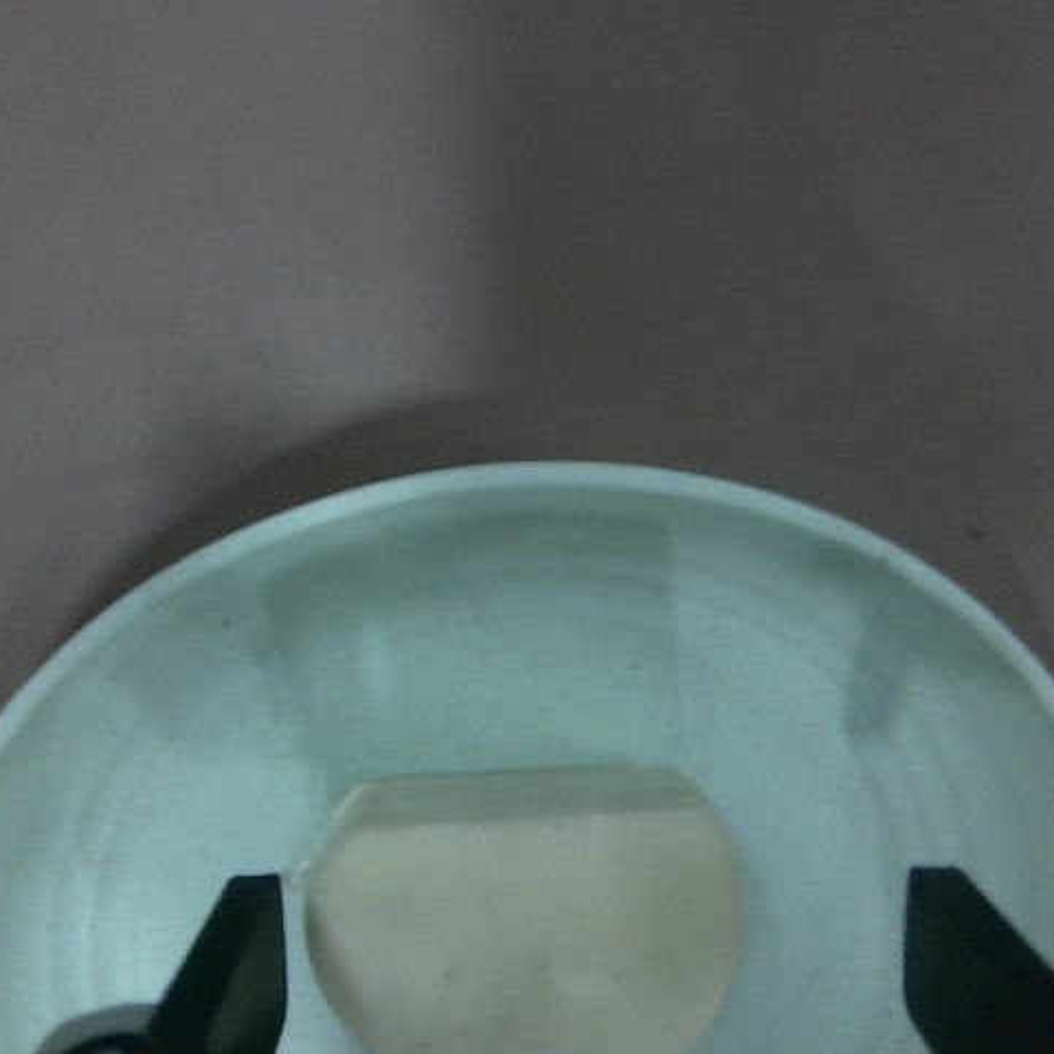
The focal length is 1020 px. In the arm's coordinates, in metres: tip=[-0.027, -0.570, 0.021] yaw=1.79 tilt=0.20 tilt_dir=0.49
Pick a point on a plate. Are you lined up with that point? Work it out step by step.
Plate: pixel (490, 615)
Going straight down, the gripper lands at: (587, 895)
Error right in the picture: about -0.013 m
Error up in the picture: about 0.041 m
Picture right, in the arm's axes = (cos(yaw), sin(yaw)) = (cos(1.79), sin(1.79)) = (-0.217, 0.976)
Picture up, in the arm's axes = (-sin(yaw), cos(yaw)) = (-0.976, -0.217)
Move = error right * picture right + error up * picture up = -0.013 * (-0.217, 0.976) + 0.041 * (-0.976, -0.217) = (-0.037, -0.022) m
New position = tip + move = (-0.027, -0.570) + (-0.037, -0.022) = (-0.064, -0.592) m
Distance to move = sqrt((-0.037)^2 + (-0.022)^2) = 0.043 m
Lined up (within 0.02 m)? 0.043 >= 0.02, so no
